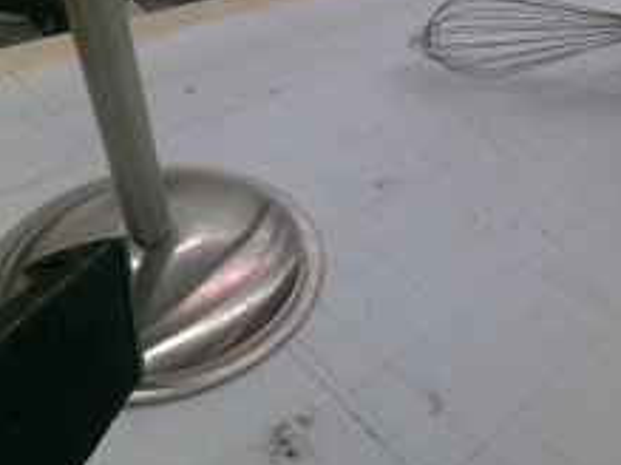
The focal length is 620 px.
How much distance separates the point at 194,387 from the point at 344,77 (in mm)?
262

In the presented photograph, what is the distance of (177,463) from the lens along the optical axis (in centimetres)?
21.4

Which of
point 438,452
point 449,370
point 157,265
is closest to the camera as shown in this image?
point 438,452

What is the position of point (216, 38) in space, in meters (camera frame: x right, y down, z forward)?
(-0.069, -0.146, 0.472)

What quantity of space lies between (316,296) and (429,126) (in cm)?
15.9

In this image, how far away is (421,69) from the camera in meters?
0.44

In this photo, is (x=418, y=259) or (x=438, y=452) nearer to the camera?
(x=438, y=452)

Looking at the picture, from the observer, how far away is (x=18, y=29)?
78.78 inches

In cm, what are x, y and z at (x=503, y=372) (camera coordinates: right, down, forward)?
(7.7, 5.6, 23.9)

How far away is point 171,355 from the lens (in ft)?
0.79

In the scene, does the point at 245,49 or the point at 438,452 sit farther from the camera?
the point at 245,49

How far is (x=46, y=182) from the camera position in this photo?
33.5 centimetres

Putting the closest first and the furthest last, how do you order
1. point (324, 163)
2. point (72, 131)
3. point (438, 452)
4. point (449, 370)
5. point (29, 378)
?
point (29, 378), point (438, 452), point (449, 370), point (324, 163), point (72, 131)

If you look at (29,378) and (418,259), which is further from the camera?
(418,259)

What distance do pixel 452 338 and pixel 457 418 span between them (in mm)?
38

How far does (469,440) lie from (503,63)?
31.8 cm

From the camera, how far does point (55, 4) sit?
1.13 metres

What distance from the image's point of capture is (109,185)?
1.050 feet

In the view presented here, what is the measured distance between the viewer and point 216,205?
0.31 metres

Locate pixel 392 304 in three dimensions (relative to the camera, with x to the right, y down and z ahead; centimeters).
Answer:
(3.6, 3.2, 26.7)

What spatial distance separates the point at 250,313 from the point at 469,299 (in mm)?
95

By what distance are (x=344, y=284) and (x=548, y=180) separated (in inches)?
5.65

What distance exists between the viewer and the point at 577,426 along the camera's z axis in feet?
0.72
